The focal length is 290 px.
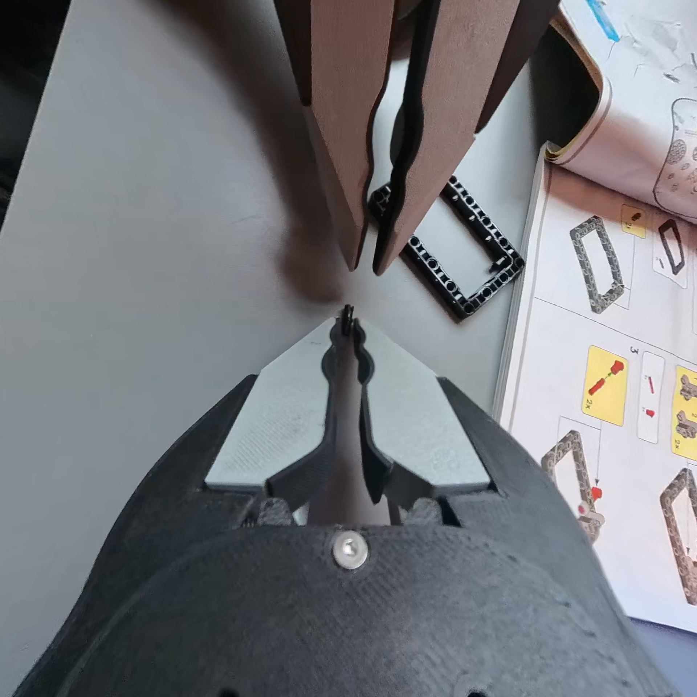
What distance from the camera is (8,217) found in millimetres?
131

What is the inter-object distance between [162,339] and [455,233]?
0.560 feet

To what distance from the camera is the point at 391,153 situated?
153 millimetres

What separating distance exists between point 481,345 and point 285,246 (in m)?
0.123

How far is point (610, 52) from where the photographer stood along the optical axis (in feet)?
0.629

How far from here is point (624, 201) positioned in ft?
0.675

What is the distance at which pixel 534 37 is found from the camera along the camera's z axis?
93 mm

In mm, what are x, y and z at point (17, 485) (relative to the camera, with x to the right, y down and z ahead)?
(-131, 54, 115)

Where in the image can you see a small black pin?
(346, 316)

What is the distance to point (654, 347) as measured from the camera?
0.189 metres

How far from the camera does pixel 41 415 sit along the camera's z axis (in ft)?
0.397

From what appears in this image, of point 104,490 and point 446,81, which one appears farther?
point 104,490

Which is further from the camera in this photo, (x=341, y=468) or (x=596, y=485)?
(x=596, y=485)

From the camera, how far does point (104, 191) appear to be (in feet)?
0.463

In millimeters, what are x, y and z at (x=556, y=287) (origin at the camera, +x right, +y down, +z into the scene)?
(129, -38, 181)

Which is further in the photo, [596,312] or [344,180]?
[596,312]

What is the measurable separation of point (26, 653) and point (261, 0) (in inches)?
13.29

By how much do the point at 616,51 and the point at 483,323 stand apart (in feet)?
0.694
